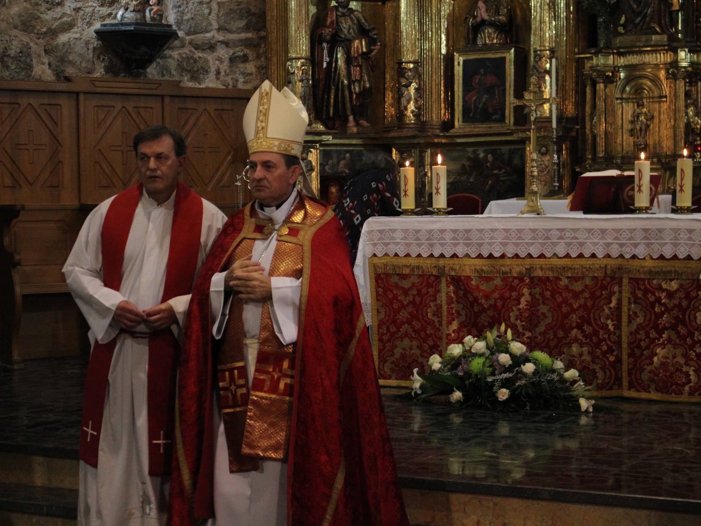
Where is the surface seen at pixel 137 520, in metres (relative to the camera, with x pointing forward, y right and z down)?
(3.53, -0.75, 0.90)

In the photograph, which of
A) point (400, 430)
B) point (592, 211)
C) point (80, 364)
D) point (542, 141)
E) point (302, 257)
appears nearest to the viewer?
point (302, 257)

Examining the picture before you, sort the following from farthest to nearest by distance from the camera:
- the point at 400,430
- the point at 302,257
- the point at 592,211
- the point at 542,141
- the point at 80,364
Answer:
the point at 542,141
the point at 80,364
the point at 592,211
the point at 400,430
the point at 302,257

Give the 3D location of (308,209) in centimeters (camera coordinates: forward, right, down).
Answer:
(342, -14, -18)

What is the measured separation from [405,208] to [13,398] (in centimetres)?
255

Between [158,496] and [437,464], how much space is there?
1201 millimetres

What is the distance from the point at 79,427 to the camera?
4978 mm

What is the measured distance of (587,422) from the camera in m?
4.97

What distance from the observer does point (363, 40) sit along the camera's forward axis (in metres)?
9.35

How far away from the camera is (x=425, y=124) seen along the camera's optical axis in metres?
9.38

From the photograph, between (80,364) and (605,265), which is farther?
(80,364)

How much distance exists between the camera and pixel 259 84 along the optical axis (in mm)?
9419

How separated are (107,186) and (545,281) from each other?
4.15 m

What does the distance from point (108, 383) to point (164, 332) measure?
288mm

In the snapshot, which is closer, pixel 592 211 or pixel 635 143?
pixel 592 211

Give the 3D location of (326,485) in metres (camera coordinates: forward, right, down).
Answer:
(3.20, -0.07, 0.70)

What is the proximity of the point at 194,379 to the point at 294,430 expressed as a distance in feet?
1.27

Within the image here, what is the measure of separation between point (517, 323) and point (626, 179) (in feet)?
3.61

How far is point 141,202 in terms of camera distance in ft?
12.1

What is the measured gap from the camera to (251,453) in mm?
3254

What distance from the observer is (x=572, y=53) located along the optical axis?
8.97 m

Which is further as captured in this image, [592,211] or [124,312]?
[592,211]

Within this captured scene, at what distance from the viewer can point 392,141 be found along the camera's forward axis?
937 cm
